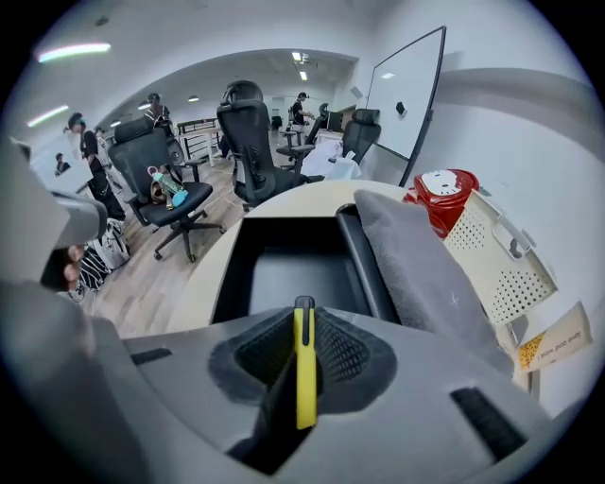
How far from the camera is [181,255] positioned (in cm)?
100.3

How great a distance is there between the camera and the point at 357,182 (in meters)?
0.452

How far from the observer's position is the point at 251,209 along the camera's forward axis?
1489mm

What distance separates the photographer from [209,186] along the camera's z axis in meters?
0.940

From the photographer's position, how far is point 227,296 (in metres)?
0.114

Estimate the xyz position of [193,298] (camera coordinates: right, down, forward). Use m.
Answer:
(-0.134, 0.074, 0.141)

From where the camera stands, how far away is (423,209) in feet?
0.542

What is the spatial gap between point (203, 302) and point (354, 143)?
5.232ft

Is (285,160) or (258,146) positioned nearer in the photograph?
(258,146)

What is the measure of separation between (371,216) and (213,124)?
15.178ft

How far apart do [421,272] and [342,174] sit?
113.0cm

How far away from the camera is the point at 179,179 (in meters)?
0.963

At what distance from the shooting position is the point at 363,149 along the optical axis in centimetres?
111.4

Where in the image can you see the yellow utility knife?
(305, 370)

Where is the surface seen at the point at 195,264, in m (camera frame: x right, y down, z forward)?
(-0.855, 0.209, 0.966)

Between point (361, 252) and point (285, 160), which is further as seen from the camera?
point (285, 160)

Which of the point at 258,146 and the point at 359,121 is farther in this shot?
the point at 359,121

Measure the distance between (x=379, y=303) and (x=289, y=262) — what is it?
4.97 inches
